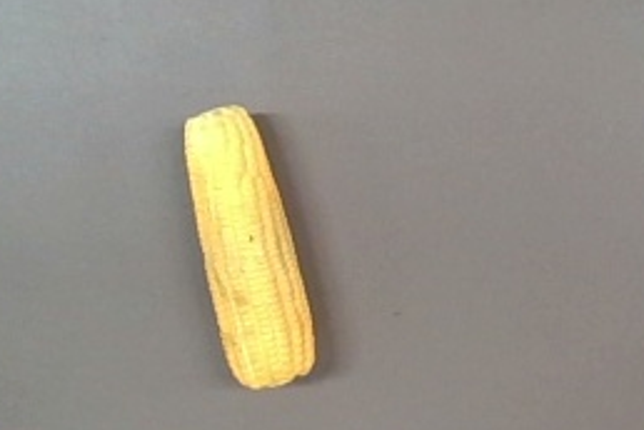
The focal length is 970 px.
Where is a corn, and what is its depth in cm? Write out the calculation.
Position in the image: (250, 256)
Edge pixels: (216, 108), (279, 384)
Size in the image = sqrt((279 - 216)^2 + (384 - 108)^2) = 283 px
Actual size ≈ 15.4 cm
Distance from the camera = focal length * actual size / size in the image = 970 * 15.4 / 283 = 52.8 cm
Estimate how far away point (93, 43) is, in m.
0.55
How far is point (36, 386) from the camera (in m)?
0.58
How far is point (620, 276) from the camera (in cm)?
56.2
